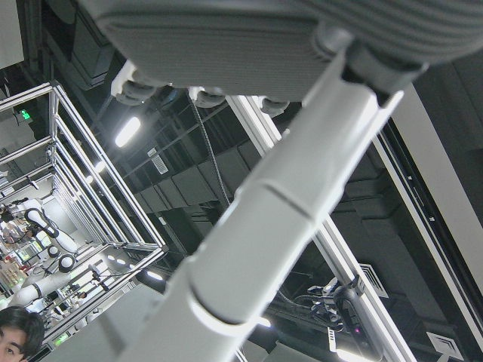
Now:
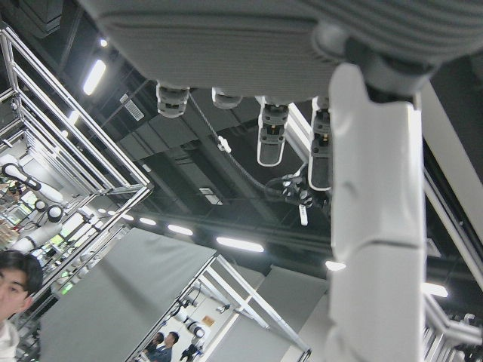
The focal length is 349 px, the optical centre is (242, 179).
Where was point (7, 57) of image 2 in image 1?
[52, 110]
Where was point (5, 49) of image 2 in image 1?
[52, 103]
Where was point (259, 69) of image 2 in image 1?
on the gripper
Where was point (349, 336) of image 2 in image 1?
out of view
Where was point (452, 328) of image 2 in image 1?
out of view
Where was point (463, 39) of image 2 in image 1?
on the gripper
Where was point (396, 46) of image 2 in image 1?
on the gripper
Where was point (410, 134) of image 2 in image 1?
moved
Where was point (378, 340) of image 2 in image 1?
out of view
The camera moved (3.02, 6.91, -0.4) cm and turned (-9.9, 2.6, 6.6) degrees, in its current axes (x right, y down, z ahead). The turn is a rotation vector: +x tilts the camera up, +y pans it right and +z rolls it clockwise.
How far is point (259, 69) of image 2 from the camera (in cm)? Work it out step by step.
In image 1: it moves with the camera, so can't triangulate
Estimated depth ≈ 10.4 cm
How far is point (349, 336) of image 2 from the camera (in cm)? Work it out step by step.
In image 1: out of view, so can't triangulate
Estimated depth ≈ 8.2 cm
